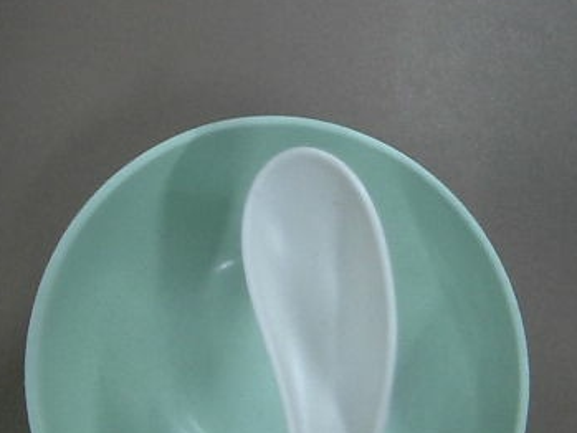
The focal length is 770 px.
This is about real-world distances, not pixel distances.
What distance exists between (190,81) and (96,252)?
0.091 metres

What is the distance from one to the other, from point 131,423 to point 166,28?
14.3 cm

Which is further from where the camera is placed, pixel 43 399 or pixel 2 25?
pixel 2 25

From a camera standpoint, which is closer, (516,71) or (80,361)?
(80,361)

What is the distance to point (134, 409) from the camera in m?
0.242

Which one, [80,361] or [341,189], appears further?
[80,361]

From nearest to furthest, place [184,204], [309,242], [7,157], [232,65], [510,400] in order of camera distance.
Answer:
[309,242]
[510,400]
[184,204]
[7,157]
[232,65]

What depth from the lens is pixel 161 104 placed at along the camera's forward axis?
0.916ft

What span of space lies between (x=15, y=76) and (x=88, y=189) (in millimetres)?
50

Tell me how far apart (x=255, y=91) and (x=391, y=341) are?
13.7cm

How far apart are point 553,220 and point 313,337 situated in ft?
0.502

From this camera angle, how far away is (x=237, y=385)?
255 millimetres

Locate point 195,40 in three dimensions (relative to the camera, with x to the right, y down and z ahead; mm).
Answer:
(-35, -67, 288)

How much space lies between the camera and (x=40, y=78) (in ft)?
0.901

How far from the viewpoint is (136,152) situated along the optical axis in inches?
10.75

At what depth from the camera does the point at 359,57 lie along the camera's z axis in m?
0.297

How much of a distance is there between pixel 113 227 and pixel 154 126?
2.66 inches

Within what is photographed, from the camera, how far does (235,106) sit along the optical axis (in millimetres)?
284

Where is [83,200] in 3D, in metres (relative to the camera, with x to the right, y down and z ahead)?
(-0.071, -0.005, 0.266)

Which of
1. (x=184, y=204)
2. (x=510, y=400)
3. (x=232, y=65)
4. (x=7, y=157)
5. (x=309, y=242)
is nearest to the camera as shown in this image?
(x=309, y=242)

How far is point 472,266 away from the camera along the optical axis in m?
0.226

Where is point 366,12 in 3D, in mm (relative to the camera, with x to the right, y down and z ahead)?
(31, -81, 303)

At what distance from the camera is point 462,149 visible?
11.56 inches
